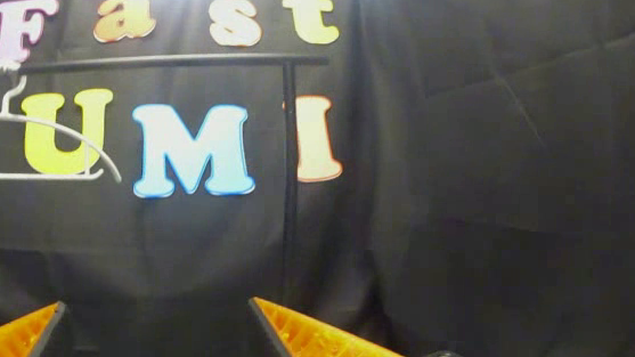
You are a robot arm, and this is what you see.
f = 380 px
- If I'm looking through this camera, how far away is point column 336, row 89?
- 37.8in.
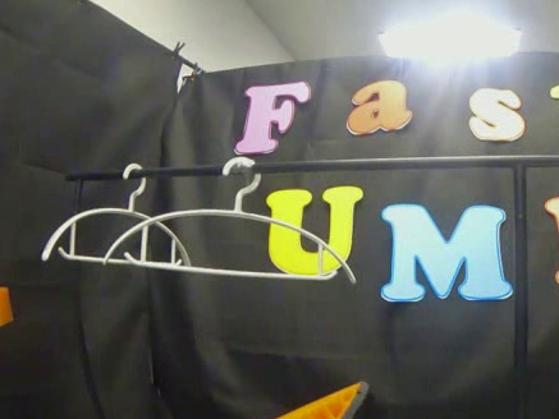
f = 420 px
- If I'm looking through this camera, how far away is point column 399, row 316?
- 37.1in.
